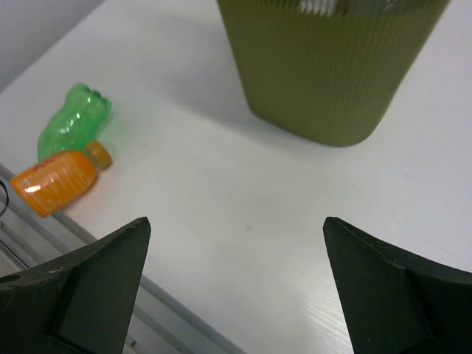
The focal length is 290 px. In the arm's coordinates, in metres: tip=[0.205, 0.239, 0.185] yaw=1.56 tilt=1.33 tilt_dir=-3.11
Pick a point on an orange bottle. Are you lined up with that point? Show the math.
Orange bottle: pixel (55, 183)
Where the gripper would land if lowered straight down: (265, 282)
Offset right in the picture ≈ -0.251 m
Offset up in the picture ≈ 0.117 m
Picture right, in the arm's axes = (cos(yaw), sin(yaw)) = (cos(1.56), sin(1.56)) = (0.011, 1.000)
Picture up, in the arm's axes = (-sin(yaw), cos(yaw)) = (-1.000, 0.011)
Move = offset right * picture right + offset up * picture up = -0.251 * (0.011, 1.000) + 0.117 * (-1.000, 0.011) = (-0.120, -0.250) m
Goal = tip + move = (0.205, 0.239) + (-0.120, -0.250) = (0.085, -0.011) m
Distance to move = sqrt((-0.120)^2 + (-0.250)^2) = 0.277 m
Lined up (within 0.02 m)? 0.277 >= 0.02, so no
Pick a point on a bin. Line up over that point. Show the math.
Bin: pixel (332, 74)
Where the gripper would land if lowered straight down: (265, 282)
Offset right in the picture ≈ 0.078 m
Offset up in the picture ≈ 0.151 m
Picture right, in the arm's axes = (cos(yaw), sin(yaw)) = (cos(1.56), sin(1.56)) = (0.011, 1.000)
Picture up, in the arm's axes = (-sin(yaw), cos(yaw)) = (-1.000, 0.011)
Move = offset right * picture right + offset up * picture up = 0.078 * (0.011, 1.000) + 0.151 * (-1.000, 0.011) = (-0.150, 0.080) m
Goal = tip + move = (0.205, 0.239) + (-0.150, 0.080) = (0.055, 0.319) m
Distance to move = sqrt((-0.150)^2 + 0.080^2) = 0.170 m
Lined up before the move (within 0.02 m)? 0.170 >= 0.02, so no
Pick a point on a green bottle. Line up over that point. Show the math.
Green bottle: pixel (74, 122)
Where the gripper would land if lowered straight down: (265, 282)
Offset right in the picture ≈ -0.263 m
Offset up in the picture ≈ 0.223 m
Picture right, in the arm's axes = (cos(yaw), sin(yaw)) = (cos(1.56), sin(1.56)) = (0.011, 1.000)
Picture up, in the arm's axes = (-sin(yaw), cos(yaw)) = (-1.000, 0.011)
Move = offset right * picture right + offset up * picture up = -0.263 * (0.011, 1.000) + 0.223 * (-1.000, 0.011) = (-0.226, -0.261) m
Goal = tip + move = (0.205, 0.239) + (-0.226, -0.261) = (-0.021, -0.022) m
Distance to move = sqrt((-0.226)^2 + (-0.261)^2) = 0.345 m
Lined up before the move (within 0.02 m)? 0.345 >= 0.02, so no
